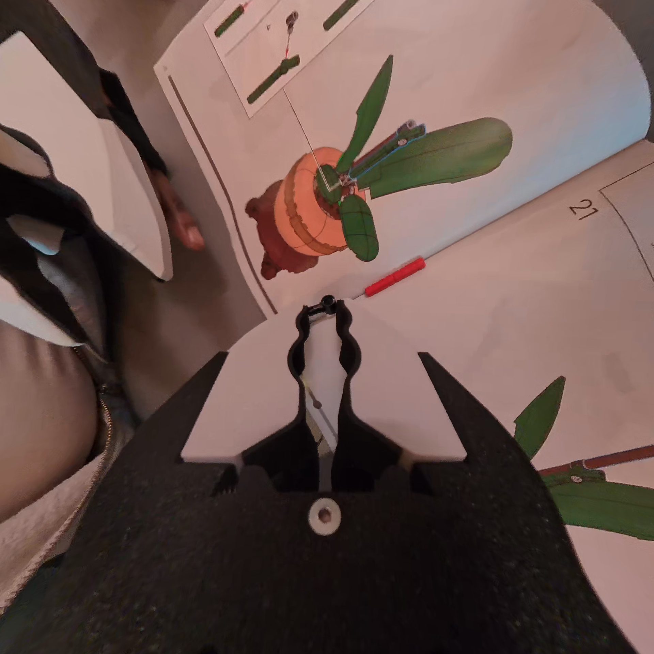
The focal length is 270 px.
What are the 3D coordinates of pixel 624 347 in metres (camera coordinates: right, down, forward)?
(0.118, 0.008, 0.109)

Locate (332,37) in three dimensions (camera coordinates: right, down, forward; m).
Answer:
(0.003, -0.146, 0.139)

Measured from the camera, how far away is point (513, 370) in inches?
4.86

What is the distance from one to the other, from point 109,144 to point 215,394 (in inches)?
3.66

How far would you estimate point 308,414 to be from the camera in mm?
163

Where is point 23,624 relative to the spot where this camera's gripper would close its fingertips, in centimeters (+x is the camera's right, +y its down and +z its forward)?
(-16.8, 17.6, 1.0)

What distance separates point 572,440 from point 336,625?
13.2 centimetres

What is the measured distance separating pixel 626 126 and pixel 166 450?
0.589 feet

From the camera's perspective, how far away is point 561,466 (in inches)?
4.74

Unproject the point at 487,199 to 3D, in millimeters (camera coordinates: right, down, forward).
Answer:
(67, -54, 116)

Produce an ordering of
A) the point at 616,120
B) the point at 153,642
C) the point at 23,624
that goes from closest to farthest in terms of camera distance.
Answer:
the point at 153,642 < the point at 616,120 < the point at 23,624

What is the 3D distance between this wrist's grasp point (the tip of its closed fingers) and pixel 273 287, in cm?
3.9

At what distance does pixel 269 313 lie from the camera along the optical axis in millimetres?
167

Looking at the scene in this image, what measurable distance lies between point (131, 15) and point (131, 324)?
0.692ft

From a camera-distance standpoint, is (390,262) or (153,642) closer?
(153,642)

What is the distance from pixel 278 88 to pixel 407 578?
0.679ft

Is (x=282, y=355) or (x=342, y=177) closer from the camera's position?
(x=282, y=355)

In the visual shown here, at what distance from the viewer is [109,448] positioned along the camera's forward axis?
0.176 meters

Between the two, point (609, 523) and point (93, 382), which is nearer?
point (609, 523)

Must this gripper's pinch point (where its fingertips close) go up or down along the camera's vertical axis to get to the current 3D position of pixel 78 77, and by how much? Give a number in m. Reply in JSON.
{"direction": "up", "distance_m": 0.074}

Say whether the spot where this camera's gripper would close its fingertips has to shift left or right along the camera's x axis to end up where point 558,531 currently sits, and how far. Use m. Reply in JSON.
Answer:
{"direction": "right", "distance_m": 0.045}

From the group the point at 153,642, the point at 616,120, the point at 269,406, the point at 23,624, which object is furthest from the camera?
the point at 23,624

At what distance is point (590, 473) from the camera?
117mm

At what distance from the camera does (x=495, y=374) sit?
126 millimetres

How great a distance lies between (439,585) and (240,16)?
0.831 ft

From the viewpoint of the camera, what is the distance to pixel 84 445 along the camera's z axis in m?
0.184

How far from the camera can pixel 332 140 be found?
0.142 m
